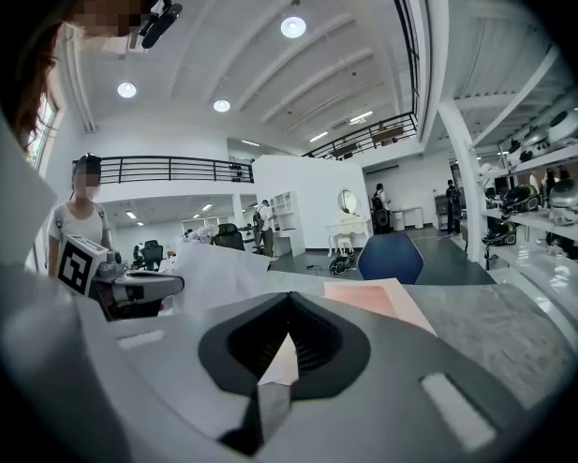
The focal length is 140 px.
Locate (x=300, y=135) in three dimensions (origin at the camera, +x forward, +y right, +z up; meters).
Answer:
(7.230, 0.645, 5.599)

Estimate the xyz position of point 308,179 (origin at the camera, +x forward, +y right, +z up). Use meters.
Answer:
(3.807, 0.554, 1.467)

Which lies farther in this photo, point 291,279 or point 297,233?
point 297,233

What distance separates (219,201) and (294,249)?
356.6 centimetres

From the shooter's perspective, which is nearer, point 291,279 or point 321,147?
point 291,279

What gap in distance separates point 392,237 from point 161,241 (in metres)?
8.443

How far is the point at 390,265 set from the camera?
82.3 centimetres

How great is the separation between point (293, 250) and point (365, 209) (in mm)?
2178

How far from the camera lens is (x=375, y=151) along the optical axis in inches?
140.66

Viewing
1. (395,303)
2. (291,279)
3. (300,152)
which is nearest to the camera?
(395,303)

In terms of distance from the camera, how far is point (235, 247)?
2.049 meters

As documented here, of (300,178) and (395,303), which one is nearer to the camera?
(395,303)

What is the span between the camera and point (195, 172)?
4013mm

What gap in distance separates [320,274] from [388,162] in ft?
14.436

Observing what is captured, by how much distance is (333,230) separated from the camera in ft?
10.335

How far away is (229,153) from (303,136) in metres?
4.595

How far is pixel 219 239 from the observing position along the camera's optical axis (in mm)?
1886

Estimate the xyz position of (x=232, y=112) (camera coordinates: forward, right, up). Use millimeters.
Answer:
(4803, -2500, 5213)

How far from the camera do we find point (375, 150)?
3568 millimetres

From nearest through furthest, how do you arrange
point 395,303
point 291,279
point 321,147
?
point 395,303 → point 291,279 → point 321,147

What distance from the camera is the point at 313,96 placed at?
4.516m

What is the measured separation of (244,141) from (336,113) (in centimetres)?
482.1

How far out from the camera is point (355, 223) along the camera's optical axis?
278.5cm
